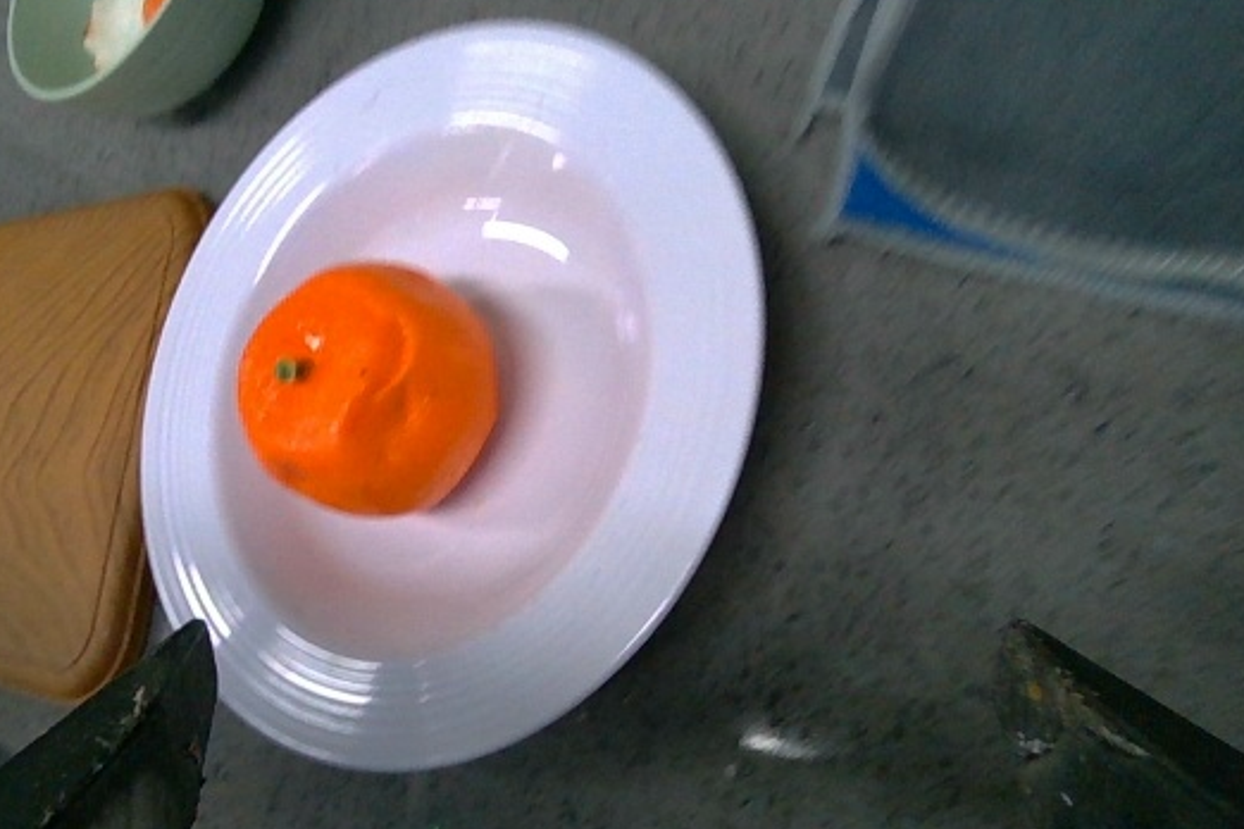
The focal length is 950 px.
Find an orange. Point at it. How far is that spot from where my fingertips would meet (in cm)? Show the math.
Where the fingertips would meet: pixel (581, 646), depth ≈ 10.0 cm
Orange: pixel (370, 396), depth ≈ 24.6 cm
Ahead = object depth - fingertip depth = 24.6 - 10.0 = 14.6 cm
Right of the fingertips ≈ -4.3 cm
Down from the fingertips ≈ -3.2 cm
Straight-line distance = sqrt(ahead^2 + right^2 + down^2) = sqrt(14.6^2 + (-4.3)^2 + (-3.2)^2) = 15.6 cm
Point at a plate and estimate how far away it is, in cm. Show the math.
Position in the image: (518, 160)
Opposite edges: (280, 742), (625, 51)
Apparent span = sqrt((625 - 280)^2 + (742 - 51)^2) = 772 px
True span ≈ 21.5 cm
Distance from the camera = focal length * true span / apparent span = 950 * 21.5 / 772 = 26.5 cm
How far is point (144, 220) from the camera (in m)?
0.399
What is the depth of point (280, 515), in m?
0.307
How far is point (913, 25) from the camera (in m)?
0.228
